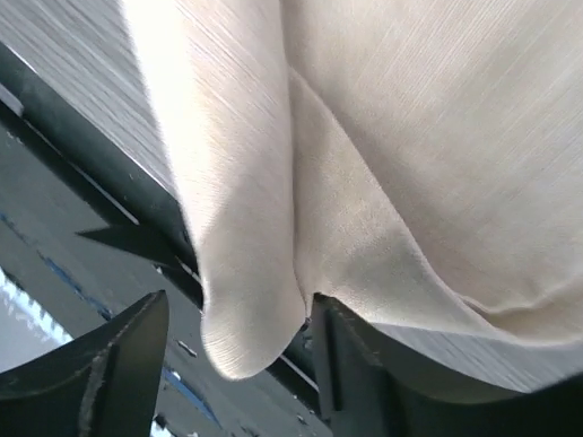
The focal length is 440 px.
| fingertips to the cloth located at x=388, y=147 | 2.8 in. |
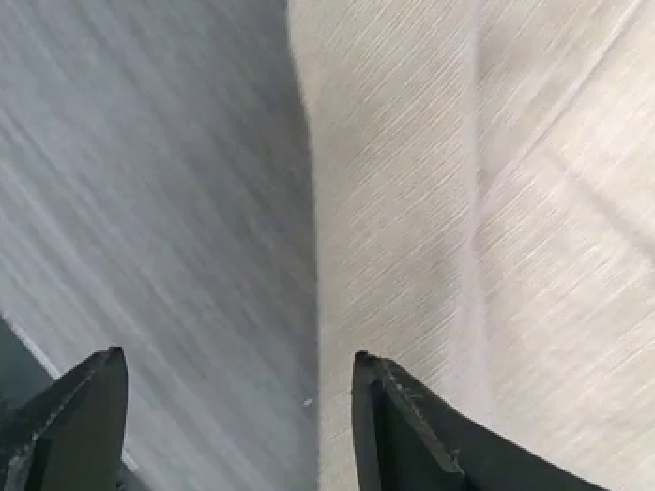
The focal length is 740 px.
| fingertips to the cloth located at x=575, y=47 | 5.1 in. |
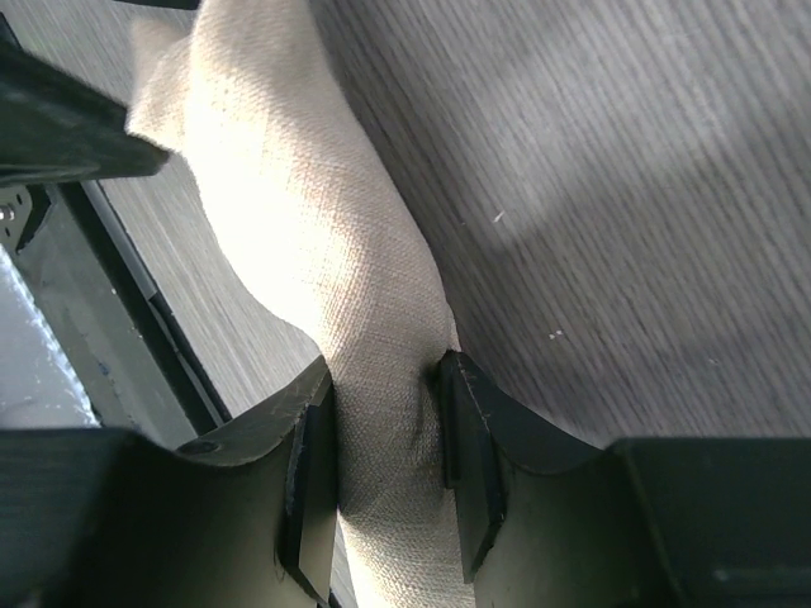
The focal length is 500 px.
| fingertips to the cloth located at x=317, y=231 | 2.2 in. |
